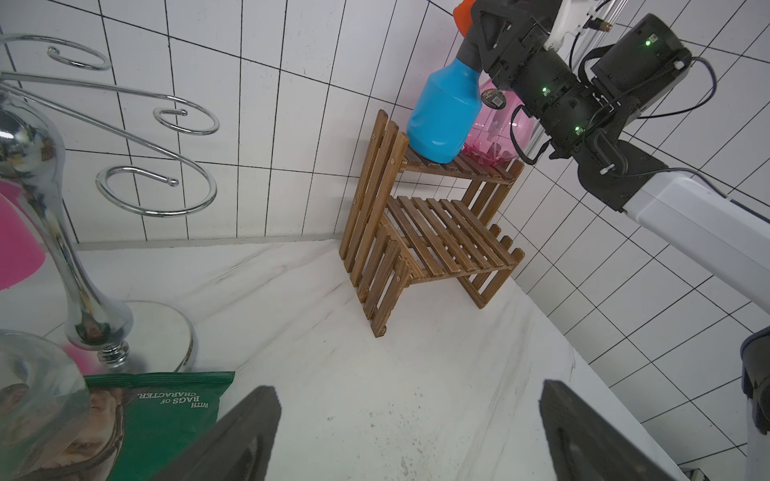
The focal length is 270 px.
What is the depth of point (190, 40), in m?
0.329
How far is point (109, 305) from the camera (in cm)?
25.5
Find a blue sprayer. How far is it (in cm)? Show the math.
Position in the image: (443, 112)
Opposite edges: (419, 97), (473, 124)
Size in pixels = √((473 - 419)² + (124 - 97)²) = 60 px
Physical size ≈ 8.8 cm
Depth = focal length · physical size / size in pixels = 270 · 8.8 / 60 = 39.6 cm
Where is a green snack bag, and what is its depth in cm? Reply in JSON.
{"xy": [167, 412], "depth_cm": 26.6}
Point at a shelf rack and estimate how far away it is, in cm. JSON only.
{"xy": [442, 237], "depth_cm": 50.5}
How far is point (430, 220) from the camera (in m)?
0.531
